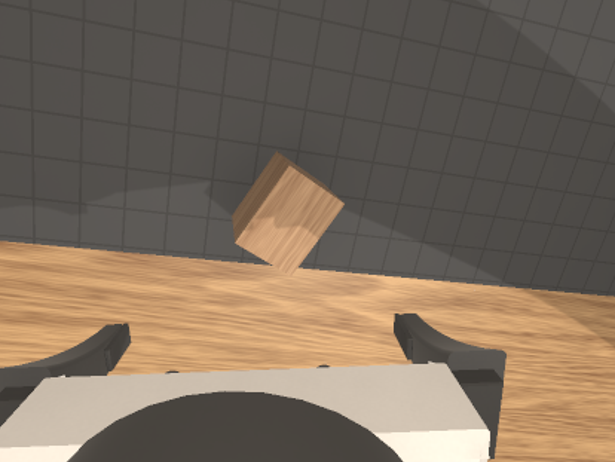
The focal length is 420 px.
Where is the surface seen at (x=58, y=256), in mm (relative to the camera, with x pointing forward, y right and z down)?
(204, -125, 13)

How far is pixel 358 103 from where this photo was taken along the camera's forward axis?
209mm

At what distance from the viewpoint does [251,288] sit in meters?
0.231

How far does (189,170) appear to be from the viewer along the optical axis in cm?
20.2

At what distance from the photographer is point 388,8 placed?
0.646 feet

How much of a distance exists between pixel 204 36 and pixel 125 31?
1.32 inches

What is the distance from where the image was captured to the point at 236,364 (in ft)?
0.806

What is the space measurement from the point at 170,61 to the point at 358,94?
9.0cm

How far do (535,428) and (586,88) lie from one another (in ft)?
0.788

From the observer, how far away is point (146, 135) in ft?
0.634

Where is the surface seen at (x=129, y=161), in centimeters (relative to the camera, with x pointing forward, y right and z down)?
(19.5, -8.5, -3.3)

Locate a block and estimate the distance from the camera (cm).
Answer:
(284, 214), 17.8 cm

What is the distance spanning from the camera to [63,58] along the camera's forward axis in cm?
17.6

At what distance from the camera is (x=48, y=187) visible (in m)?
0.192
